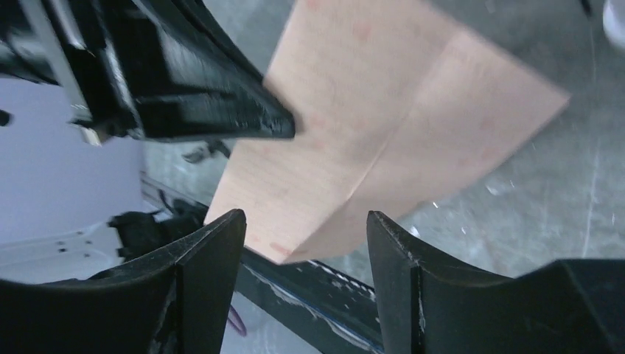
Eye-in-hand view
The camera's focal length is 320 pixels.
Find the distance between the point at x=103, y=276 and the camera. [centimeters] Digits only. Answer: 7.7
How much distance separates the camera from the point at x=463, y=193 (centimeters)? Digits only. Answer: 24.8
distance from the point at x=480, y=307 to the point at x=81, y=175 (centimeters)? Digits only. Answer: 83.0
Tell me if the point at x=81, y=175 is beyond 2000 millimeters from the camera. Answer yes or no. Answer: No.
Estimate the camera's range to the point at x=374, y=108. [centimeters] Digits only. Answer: 16.1
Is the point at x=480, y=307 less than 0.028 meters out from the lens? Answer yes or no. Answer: No.
